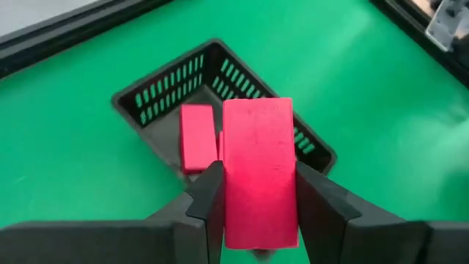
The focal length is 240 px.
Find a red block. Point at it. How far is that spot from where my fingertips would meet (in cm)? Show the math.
Where the fingertips would meet: pixel (258, 175), depth ≈ 11.0 cm
Red block: pixel (259, 158), depth ≈ 9.5 cm
Forward = object depth - fingertip depth = 9.5 - 11.0 = -1.5 cm
Right of the fingertips ≈ -0.1 cm
Down from the fingertips ≈ -0.9 cm
Straight-line distance = √(forward² + right² + down²) = √((-1.5)² + (-0.1)² + (-0.9)²) = 1.8 cm
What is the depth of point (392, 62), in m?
0.384
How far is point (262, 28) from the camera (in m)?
0.322
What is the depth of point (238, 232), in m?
0.090
